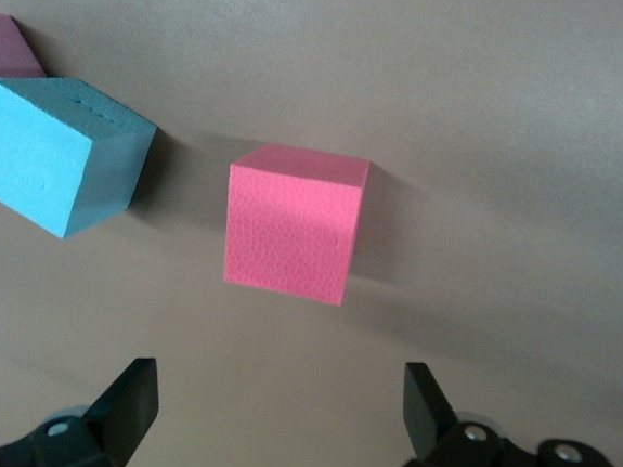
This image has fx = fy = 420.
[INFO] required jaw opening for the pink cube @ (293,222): 6.1 cm
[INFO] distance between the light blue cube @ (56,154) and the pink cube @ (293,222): 12.2 cm
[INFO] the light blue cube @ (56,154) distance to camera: 20.5 cm
